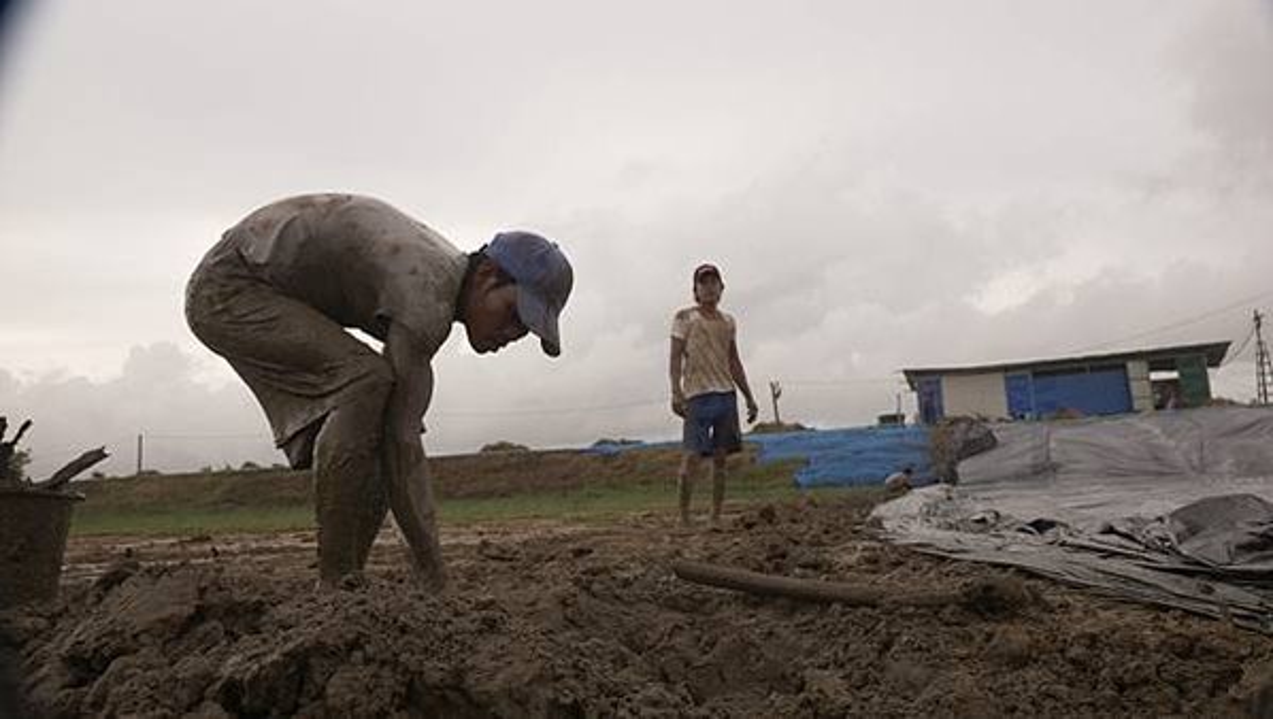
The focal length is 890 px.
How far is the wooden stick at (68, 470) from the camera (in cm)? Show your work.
Edges: (43, 489), (106, 448)
Real size ~ 27.0 cm
Apparent size = sqrt((106 - 43)**2 + (489 - 448)**2) = 75 px
Depth = focal length * real size / apparent size = 890 * 27.0 / 75 = 320.4 cm
